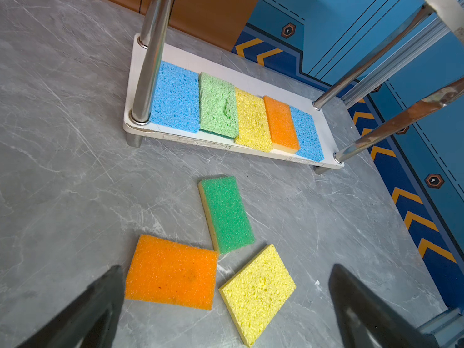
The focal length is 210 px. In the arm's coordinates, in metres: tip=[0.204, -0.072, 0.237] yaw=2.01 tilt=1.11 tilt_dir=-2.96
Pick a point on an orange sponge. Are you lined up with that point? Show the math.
Orange sponge: at (172, 269)
Going straight down, the gripper lands at: (142, 296)
Error right in the image ≈ 0.031 m
Error up in the image ≈ 0.029 m
Image right, in the arm's axes = (cos(yaw), sin(yaw)) = (cos(2.01), sin(2.01)) = (-0.425, 0.905)
Image up, in the arm's axes = (-sin(yaw), cos(yaw)) = (-0.905, -0.425)
Move = error right · image right + error up · image up = 0.031 · (-0.425, 0.905) + 0.029 · (-0.905, -0.425) = (-0.039, 0.016) m
New position = tip + move = (0.204, -0.072) + (-0.039, 0.016) = (0.165, -0.056) m
Length of the move = √((-0.039)² + 0.016²) = 0.042 m
Lined up (within 0.02 m)? 0.042 ≥ 0.02, so no
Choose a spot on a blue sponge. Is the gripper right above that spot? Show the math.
Blue sponge: at (176, 104)
Going straight down, the gripper lands at: (142, 296)
Error right in the image ≈ -0.009 m (measured parallel to the ground, though from here the point appears right of the landing spot)
Error up in the image ≈ 0.237 m
Image right, in the arm's axes = (cos(yaw), sin(yaw)) = (cos(2.01), sin(2.01)) = (-0.425, 0.905)
Image up, in the arm's axes = (-sin(yaw), cos(yaw)) = (-0.905, -0.425)
Move = error right · image right + error up · image up = -0.009 · (-0.425, 0.905) + 0.237 · (-0.905, -0.425) = (-0.211, -0.109) m
New position = tip + move = (0.204, -0.072) + (-0.211, -0.109) = (-0.007, -0.181) m
Length of the move = √((-0.211)² + (-0.109)²) = 0.237 m
Lined up (within 0.02 m)? 0.237 ≥ 0.02, so no
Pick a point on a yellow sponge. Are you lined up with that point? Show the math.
Yellow sponge: at (255, 294)
Going straight down, the gripper lands at: (142, 296)
Error right in the image ≈ 0.165 m
Error up in the image ≈ 0.004 m
Image right, in the arm's axes = (cos(yaw), sin(yaw)) = (cos(2.01), sin(2.01)) = (-0.425, 0.905)
Image up, in the arm's axes = (-sin(yaw), cos(yaw)) = (-0.905, -0.425)
Move = error right · image right + error up · image up = 0.165 · (-0.425, 0.905) + 0.004 · (-0.905, -0.425) = (-0.074, 0.148) m
New position = tip + move = (0.204, -0.072) + (-0.074, 0.148) = (0.130, 0.076) m
Length of the move = √((-0.074)² + 0.148²) = 0.165 m
Lined up (within 0.02 m)? 0.165 ≥ 0.02, so no
